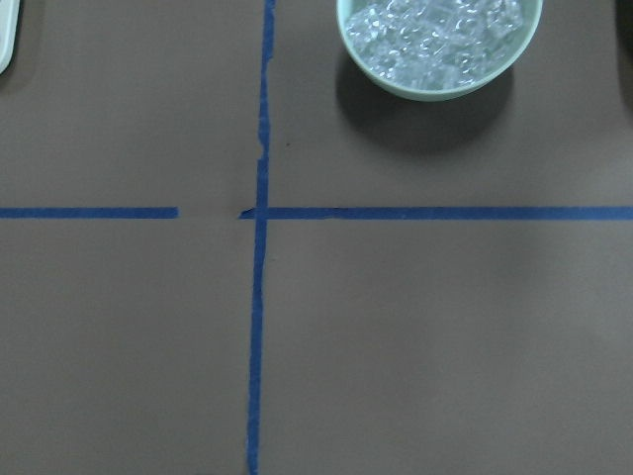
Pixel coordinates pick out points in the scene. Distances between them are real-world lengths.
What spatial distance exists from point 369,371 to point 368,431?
44 mm

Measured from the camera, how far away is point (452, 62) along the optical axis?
0.32 metres

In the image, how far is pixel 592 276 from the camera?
327 mm

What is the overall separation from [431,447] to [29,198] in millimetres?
397

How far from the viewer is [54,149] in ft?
1.34

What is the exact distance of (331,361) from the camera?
351 mm

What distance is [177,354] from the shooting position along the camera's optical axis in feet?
1.22

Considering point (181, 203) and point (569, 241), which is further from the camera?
point (181, 203)

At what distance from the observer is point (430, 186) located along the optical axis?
0.35 metres

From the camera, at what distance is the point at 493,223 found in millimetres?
342

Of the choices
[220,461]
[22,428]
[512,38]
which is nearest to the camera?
[512,38]

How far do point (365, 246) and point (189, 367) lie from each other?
0.17m

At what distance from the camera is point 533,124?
0.34 meters

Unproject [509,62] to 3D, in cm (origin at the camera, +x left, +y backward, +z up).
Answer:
(-12.4, -29.4, 11.1)

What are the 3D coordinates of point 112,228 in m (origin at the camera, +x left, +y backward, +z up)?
(0.176, -0.393, 0.007)

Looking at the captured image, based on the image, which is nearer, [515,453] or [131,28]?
[515,453]

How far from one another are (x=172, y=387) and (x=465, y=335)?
234mm

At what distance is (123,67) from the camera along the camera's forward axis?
1.334 ft

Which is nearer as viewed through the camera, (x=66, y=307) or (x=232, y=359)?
(x=232, y=359)

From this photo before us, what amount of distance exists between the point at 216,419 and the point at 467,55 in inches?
13.01

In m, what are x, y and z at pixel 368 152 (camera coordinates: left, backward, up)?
(-0.040, -0.363, 0.066)

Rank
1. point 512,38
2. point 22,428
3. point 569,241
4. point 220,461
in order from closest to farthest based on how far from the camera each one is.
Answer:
point 512,38 < point 569,241 < point 220,461 < point 22,428

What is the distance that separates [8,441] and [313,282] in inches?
11.69
